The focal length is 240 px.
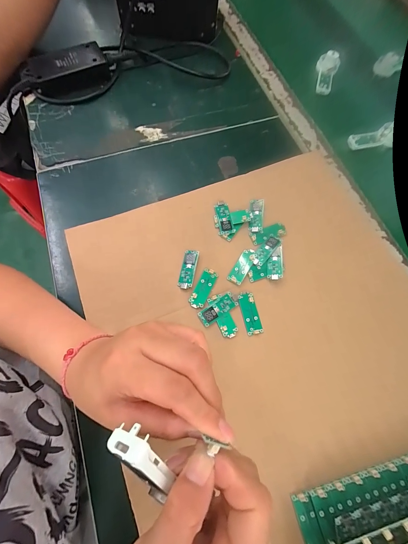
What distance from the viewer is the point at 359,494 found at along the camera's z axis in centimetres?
23.8

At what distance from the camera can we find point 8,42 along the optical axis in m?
0.414

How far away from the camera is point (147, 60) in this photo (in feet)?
1.380

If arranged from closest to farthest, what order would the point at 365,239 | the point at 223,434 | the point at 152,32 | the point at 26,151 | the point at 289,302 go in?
1. the point at 223,434
2. the point at 289,302
3. the point at 365,239
4. the point at 152,32
5. the point at 26,151

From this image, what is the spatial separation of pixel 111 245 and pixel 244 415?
266 millimetres

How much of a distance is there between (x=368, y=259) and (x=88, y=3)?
0.710 m

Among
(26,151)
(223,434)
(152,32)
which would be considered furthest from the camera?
(26,151)

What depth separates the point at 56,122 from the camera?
14.73 inches

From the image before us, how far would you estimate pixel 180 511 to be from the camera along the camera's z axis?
11.8cm

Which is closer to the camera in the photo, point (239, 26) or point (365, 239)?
point (365, 239)

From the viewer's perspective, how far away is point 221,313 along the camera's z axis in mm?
291

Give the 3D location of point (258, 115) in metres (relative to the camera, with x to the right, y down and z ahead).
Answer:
(0.093, -0.265, 0.407)

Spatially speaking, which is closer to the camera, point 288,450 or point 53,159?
point 288,450

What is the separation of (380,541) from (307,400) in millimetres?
107

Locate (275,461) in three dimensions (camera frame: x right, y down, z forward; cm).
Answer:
(7.2, 18.9, 25.3)

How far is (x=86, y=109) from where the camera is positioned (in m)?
0.389

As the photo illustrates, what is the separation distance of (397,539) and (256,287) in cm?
24.0

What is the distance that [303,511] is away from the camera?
0.236 meters

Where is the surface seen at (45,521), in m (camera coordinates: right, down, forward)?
(-0.114, 0.179, 0.181)

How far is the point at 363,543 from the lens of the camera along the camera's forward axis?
204 mm

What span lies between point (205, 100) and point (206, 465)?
0.491m

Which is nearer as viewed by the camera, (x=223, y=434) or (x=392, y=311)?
(x=223, y=434)

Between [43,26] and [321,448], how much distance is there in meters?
0.743
